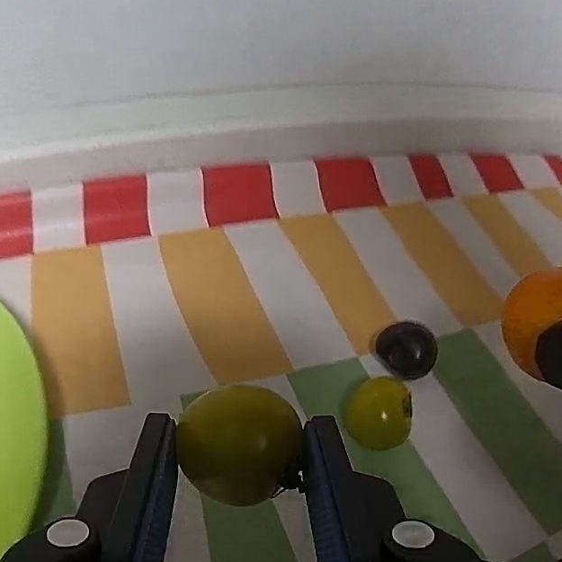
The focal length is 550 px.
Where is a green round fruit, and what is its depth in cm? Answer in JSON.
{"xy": [236, 441], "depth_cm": 10.8}
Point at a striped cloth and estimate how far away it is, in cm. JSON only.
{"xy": [228, 255], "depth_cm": 29.3}
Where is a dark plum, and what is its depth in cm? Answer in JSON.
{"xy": [405, 348], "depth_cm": 22.9}
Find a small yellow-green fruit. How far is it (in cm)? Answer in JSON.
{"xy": [381, 411], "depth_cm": 20.0}
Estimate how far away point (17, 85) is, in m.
0.263
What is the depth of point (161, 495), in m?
0.093
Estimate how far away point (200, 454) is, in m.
0.108
